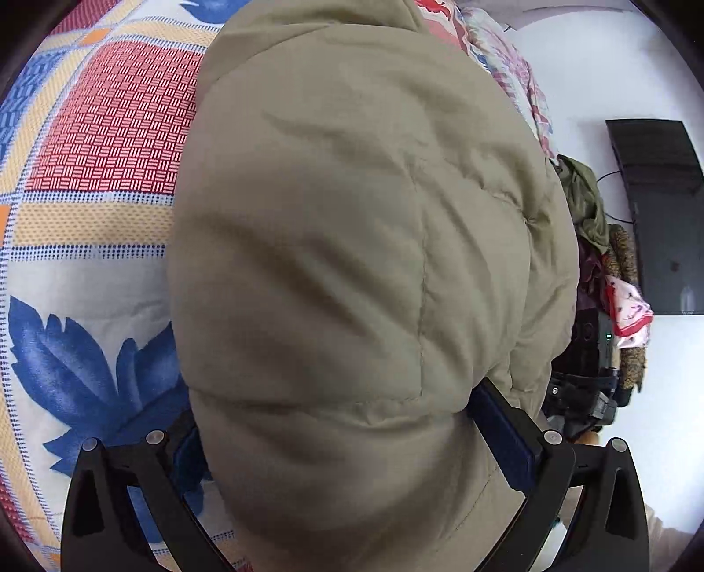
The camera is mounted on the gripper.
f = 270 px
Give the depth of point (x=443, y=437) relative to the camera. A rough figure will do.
roughly 0.09 m
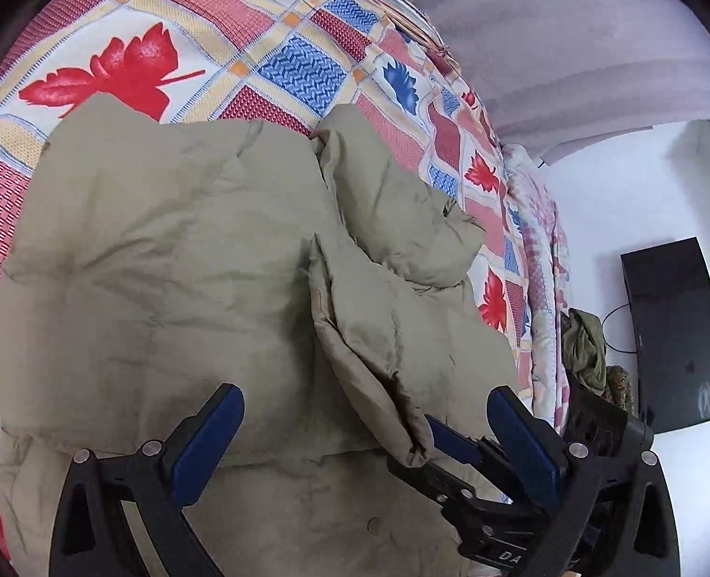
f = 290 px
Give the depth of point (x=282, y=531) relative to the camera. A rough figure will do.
roughly 0.13 m
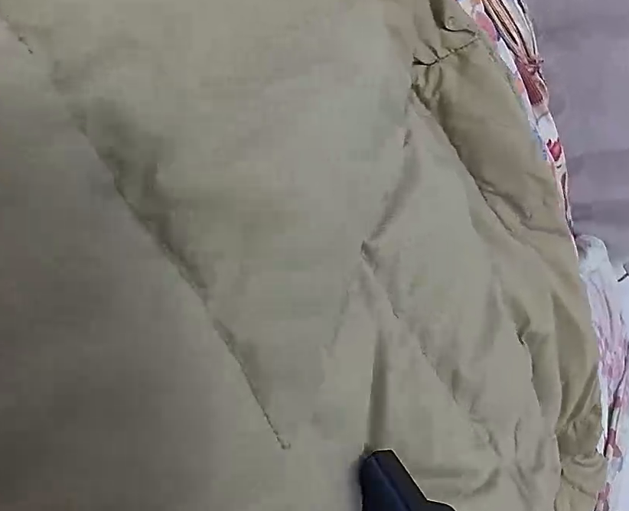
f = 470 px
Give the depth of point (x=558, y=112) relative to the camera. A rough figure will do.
roughly 0.92 m
